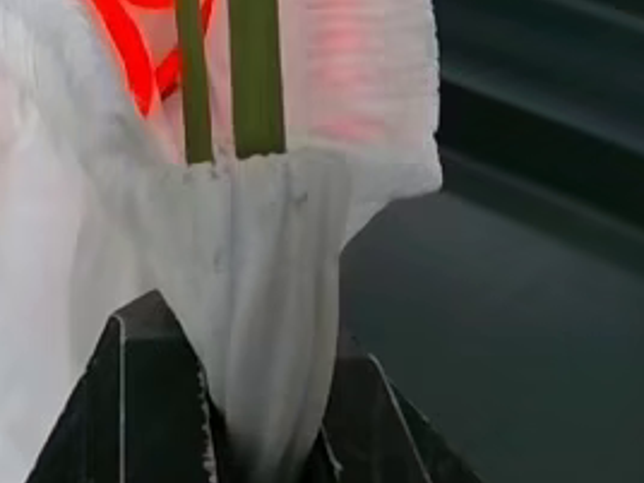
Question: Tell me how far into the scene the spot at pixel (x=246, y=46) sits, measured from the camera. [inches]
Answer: 3.2

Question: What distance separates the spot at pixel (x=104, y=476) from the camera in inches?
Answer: 2.5

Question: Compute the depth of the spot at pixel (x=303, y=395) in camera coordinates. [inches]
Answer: 2.8

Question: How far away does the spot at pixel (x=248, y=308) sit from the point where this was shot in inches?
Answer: 2.7

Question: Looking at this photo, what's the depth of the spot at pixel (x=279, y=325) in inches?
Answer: 2.7

